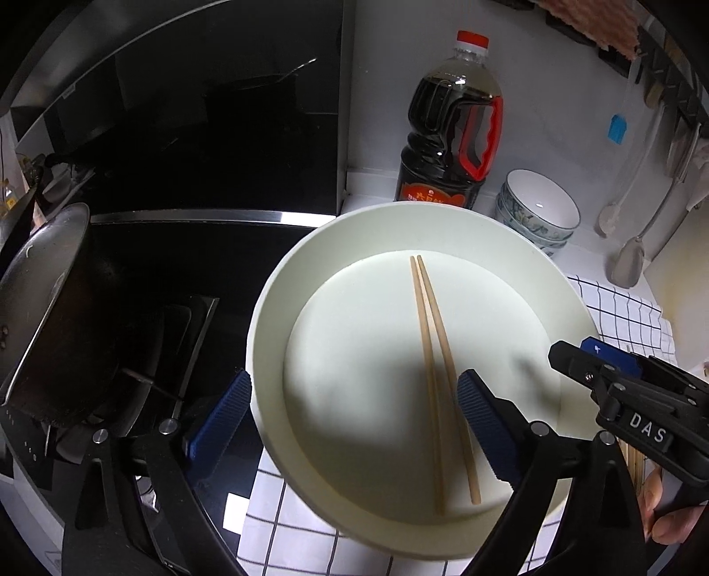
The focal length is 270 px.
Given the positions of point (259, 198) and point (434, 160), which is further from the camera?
point (259, 198)

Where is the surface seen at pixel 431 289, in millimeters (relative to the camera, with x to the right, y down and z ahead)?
(75, -7, 260)

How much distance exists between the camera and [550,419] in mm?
187

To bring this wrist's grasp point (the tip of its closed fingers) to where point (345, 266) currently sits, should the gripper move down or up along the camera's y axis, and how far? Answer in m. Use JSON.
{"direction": "up", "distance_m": 0.064}

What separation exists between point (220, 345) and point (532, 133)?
0.471 meters

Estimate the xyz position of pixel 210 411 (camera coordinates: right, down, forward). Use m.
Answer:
(-0.047, 0.038, 0.075)

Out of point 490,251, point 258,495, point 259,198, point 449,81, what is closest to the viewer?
point 258,495

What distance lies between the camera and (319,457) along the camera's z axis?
16.9 centimetres

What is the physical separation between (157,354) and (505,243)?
0.347 meters

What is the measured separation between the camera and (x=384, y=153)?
344 mm

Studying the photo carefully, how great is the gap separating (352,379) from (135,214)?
1.535 feet

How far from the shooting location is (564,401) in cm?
19.0

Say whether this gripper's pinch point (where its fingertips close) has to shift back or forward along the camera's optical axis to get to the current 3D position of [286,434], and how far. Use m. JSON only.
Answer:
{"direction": "forward", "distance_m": 0.035}

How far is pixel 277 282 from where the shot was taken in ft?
0.626

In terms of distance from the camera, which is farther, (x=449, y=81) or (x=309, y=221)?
(x=309, y=221)

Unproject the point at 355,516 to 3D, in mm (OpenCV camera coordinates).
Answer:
(0, 137, 128)

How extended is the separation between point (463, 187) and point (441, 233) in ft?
0.187

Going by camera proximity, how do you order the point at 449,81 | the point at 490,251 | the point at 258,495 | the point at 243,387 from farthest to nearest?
the point at 490,251 > the point at 449,81 > the point at 258,495 > the point at 243,387

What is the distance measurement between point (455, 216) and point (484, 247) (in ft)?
0.157

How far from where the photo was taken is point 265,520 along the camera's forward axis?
14.1 cm

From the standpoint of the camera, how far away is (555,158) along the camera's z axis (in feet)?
0.937

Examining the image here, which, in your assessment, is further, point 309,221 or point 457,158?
point 309,221

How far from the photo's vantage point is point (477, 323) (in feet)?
0.801

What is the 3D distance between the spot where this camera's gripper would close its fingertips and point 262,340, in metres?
0.075

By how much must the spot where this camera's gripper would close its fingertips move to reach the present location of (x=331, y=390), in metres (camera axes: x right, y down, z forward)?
(-0.018, 0.037, 0.070)

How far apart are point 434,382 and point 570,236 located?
0.264m

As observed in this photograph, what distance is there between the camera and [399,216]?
0.841 feet
